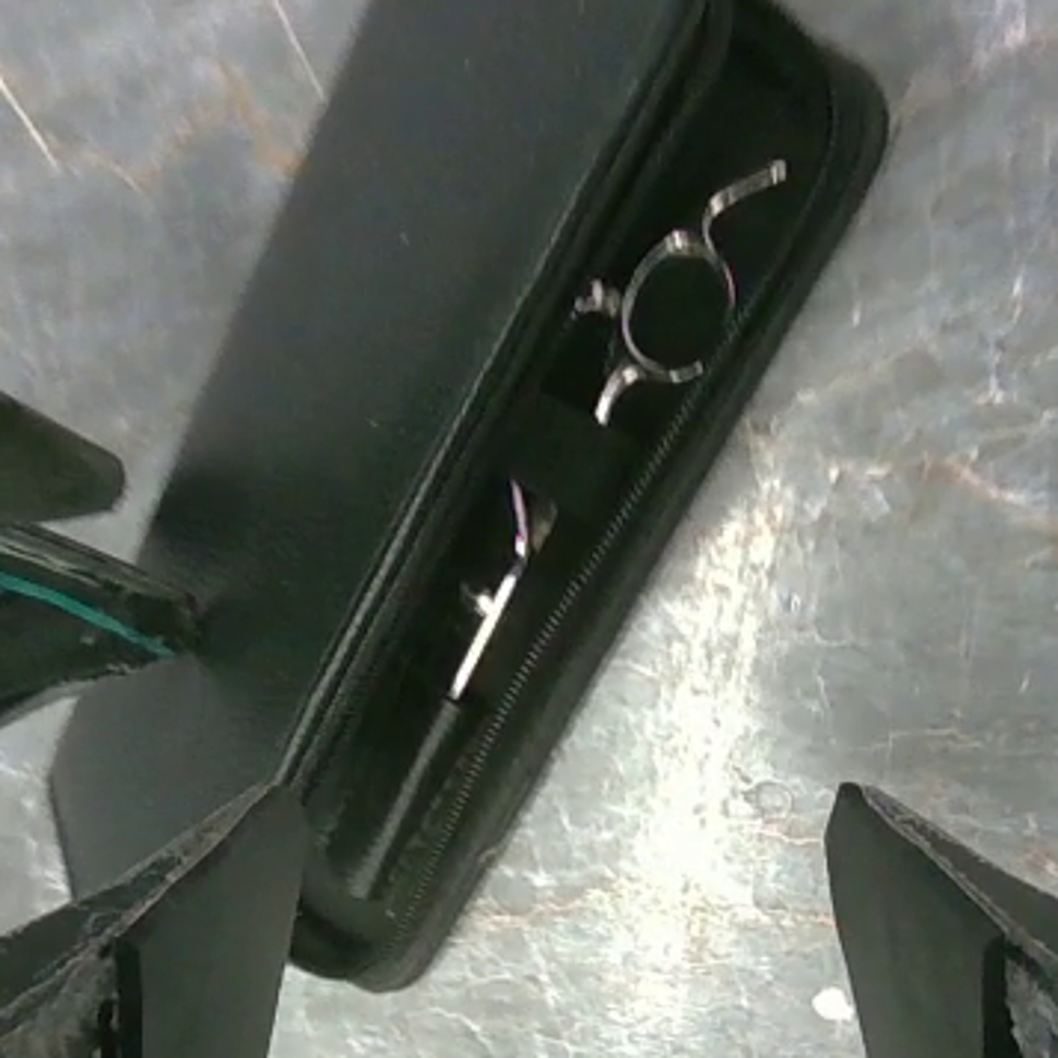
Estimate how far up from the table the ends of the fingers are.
The tips are 3.3 inches up.
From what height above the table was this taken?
It's 8.4 inches up.
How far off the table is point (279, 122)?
Its height is 0.0 inches.
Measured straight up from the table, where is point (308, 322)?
Its height is 1.1 inches.
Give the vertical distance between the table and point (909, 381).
Its height is 0.0 inches.
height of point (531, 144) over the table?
It's 1.4 inches up.
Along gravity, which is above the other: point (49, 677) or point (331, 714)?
It's point (49, 677).
